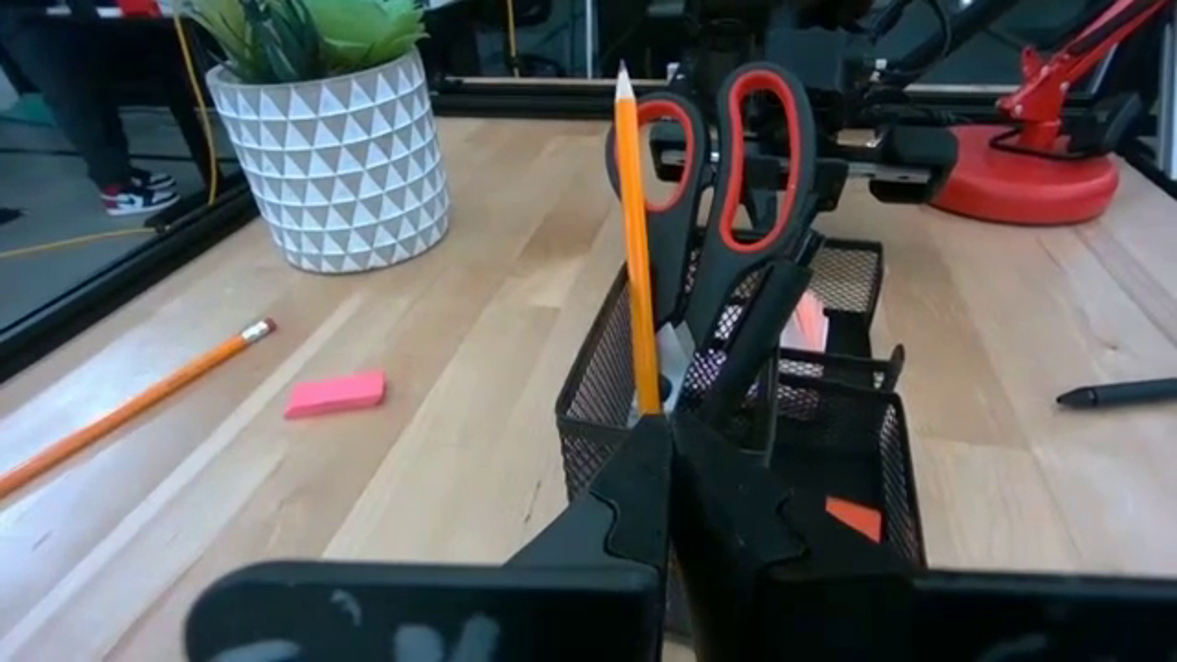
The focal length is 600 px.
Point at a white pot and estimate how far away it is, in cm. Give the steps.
Pixel: (333, 136)
Opposite edges: (316, 81), (358, 271)
Apparent span = √((358 − 316)² + (271 − 81)²) = 195 px
Real span ≈ 12.0 cm
Distance from the camera = focal length × real span / apparent span = 600 × 12.0 / 195 = 36.9 cm
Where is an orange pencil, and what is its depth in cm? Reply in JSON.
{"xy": [26, 471], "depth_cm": 26.8}
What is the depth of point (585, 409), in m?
0.168
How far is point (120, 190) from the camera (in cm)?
242.1
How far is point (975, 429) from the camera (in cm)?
27.3
